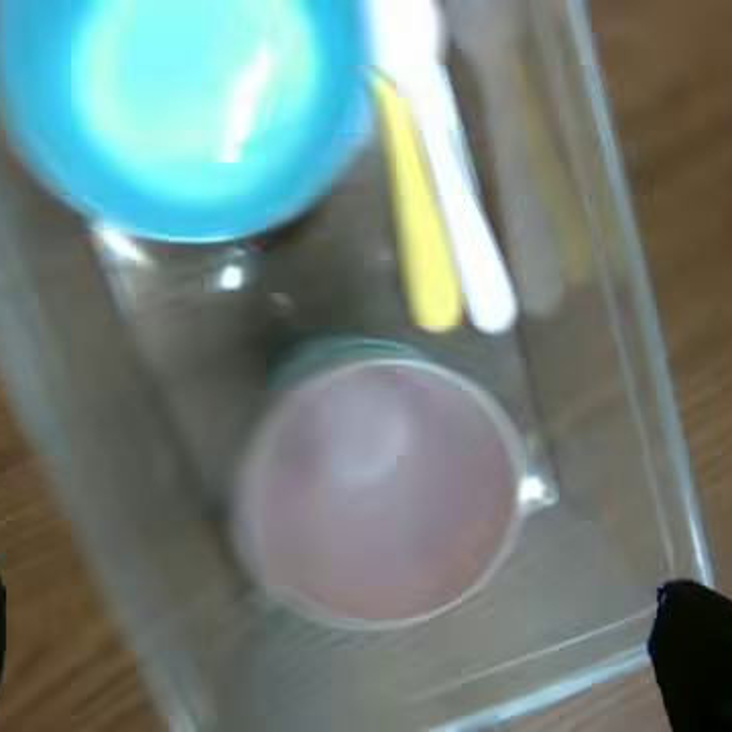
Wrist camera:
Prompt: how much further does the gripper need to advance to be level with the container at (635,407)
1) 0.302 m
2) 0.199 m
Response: 2

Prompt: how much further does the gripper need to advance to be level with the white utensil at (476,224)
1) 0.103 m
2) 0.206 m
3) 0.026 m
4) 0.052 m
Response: 2

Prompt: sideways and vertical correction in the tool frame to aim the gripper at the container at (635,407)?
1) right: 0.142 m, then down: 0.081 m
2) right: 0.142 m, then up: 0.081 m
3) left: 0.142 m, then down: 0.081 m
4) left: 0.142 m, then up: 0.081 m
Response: 1

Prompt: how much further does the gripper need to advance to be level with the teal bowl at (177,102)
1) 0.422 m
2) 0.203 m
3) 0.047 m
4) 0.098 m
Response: 2

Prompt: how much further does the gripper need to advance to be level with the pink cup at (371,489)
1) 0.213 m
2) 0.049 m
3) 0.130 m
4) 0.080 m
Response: 4

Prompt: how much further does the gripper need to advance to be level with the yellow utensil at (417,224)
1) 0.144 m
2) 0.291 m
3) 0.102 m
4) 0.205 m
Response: 4

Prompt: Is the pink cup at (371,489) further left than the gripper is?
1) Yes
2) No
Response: 2

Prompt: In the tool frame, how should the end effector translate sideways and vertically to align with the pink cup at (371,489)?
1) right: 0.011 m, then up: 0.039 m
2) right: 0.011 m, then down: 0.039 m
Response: 2

